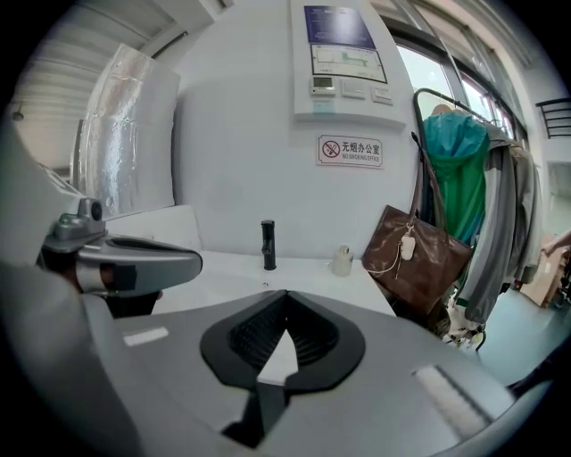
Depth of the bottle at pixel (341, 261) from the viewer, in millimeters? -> 409 millimeters
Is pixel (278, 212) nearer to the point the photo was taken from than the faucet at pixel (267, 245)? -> No
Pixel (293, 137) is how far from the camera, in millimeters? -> 441 millimeters
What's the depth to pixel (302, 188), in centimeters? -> 48.1 centimeters
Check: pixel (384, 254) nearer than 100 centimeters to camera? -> Yes
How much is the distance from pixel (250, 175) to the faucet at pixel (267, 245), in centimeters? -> 27.4 centimeters
